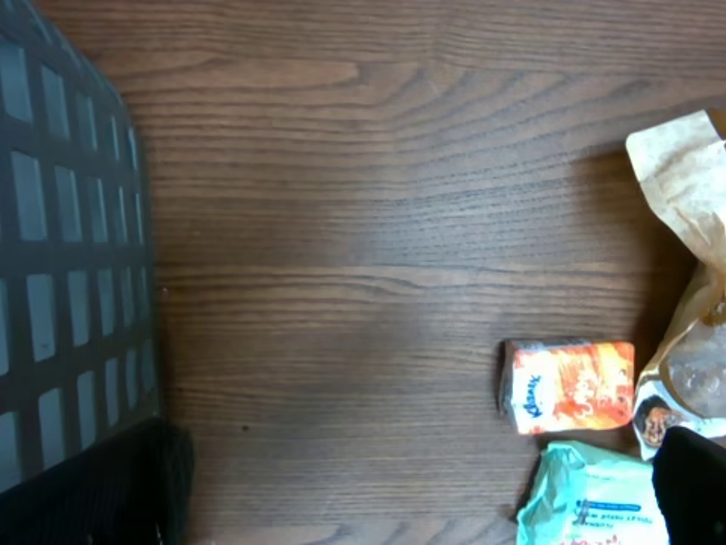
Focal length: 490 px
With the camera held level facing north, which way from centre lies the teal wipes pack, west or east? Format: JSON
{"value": "east"}
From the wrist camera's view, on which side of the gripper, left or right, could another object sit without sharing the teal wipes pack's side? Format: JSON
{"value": "left"}
